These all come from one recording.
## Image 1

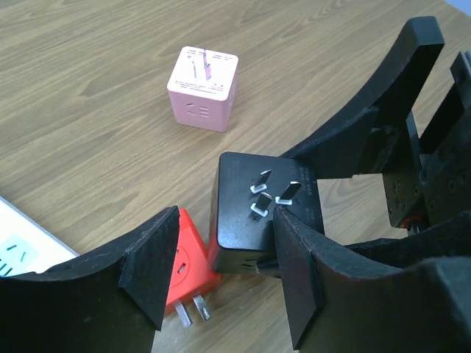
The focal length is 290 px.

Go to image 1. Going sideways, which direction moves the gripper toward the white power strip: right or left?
left
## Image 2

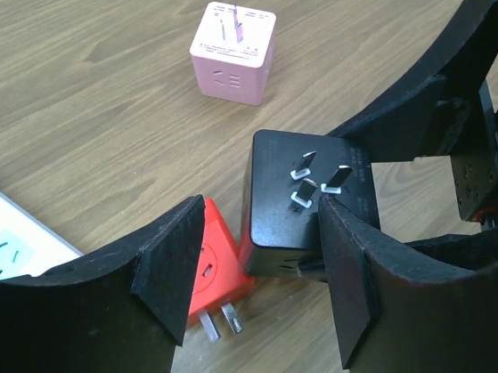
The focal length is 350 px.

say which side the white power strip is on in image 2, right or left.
left
